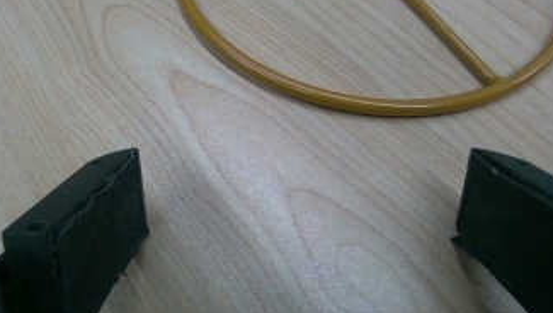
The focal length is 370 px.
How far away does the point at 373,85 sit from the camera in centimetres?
12.2

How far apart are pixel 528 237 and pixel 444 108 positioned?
55 mm

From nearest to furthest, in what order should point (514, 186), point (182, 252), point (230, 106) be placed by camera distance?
point (514, 186) < point (182, 252) < point (230, 106)

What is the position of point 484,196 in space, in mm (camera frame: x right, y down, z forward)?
(45, 9, 80)

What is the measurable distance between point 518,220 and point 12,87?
0.487 ft

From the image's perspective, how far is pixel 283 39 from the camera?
13.0 cm

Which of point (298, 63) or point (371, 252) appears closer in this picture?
point (371, 252)

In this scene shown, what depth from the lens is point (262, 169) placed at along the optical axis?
10.9cm

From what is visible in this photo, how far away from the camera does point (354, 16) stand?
0.14m

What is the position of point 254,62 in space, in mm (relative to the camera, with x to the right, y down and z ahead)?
(-7, -32, 123)

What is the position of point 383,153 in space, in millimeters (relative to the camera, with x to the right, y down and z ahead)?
(32, -1, 111)

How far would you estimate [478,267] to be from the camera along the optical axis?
97 mm

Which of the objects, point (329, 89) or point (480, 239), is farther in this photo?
point (329, 89)

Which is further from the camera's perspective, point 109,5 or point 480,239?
point 109,5

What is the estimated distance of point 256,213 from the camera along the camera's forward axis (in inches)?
4.06

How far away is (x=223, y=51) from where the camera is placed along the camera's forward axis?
0.411ft

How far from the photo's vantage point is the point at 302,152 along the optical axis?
0.11 m

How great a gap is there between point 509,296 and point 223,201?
0.08 metres

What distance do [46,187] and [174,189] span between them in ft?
0.12

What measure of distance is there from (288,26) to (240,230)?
7.6 centimetres

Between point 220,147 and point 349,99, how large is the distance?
0.04 metres

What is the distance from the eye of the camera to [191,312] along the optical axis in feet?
0.30

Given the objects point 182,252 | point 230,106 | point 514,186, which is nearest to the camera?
point 514,186
